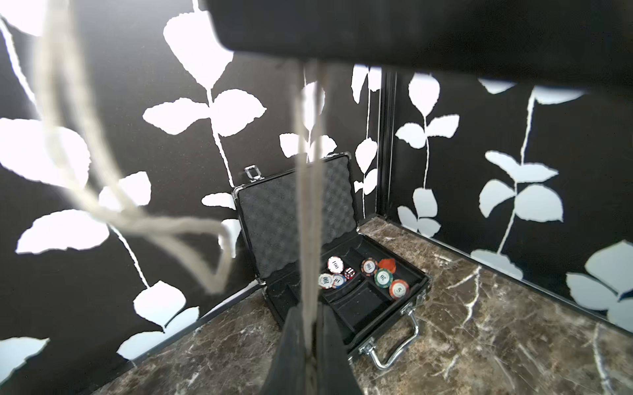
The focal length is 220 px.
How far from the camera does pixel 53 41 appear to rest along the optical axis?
268mm

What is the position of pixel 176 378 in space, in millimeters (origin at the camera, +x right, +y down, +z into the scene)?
(-224, 292, 370)

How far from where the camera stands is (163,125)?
0.357 m

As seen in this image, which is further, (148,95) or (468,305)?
(468,305)

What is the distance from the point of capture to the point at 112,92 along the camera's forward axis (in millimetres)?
310

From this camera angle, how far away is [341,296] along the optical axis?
18.45 inches

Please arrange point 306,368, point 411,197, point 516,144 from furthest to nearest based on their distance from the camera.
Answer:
point 411,197, point 516,144, point 306,368

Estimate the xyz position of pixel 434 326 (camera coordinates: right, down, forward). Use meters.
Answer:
(0.227, 0.231, 0.406)

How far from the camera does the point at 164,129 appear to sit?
0.360m

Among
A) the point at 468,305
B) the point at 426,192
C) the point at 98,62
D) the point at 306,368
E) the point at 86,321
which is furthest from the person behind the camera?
the point at 426,192

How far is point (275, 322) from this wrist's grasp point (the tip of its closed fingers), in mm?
401

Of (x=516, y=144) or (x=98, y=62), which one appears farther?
(x=516, y=144)

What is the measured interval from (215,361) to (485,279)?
56.4cm

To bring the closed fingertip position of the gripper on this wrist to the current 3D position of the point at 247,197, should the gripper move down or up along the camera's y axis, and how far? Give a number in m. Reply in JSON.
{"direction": "up", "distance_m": 0.040}

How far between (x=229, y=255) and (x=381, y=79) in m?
0.596

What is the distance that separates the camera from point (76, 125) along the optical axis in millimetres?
299

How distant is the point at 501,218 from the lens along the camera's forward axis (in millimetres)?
529

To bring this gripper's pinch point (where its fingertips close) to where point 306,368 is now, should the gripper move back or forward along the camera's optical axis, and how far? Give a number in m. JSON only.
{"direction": "back", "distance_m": 0.024}

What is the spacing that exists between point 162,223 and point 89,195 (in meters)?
0.104

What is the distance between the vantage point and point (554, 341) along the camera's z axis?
14.38 inches

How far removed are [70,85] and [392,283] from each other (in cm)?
60.2

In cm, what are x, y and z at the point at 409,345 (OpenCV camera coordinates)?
(16.9, 24.8, 38.0)

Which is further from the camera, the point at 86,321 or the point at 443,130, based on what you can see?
the point at 443,130

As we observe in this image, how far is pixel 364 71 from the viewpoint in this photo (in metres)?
0.587

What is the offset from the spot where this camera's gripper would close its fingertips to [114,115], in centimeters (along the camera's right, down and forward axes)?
(-28.3, -15.3, 22.3)

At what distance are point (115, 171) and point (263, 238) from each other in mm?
268

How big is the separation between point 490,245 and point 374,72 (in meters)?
0.524
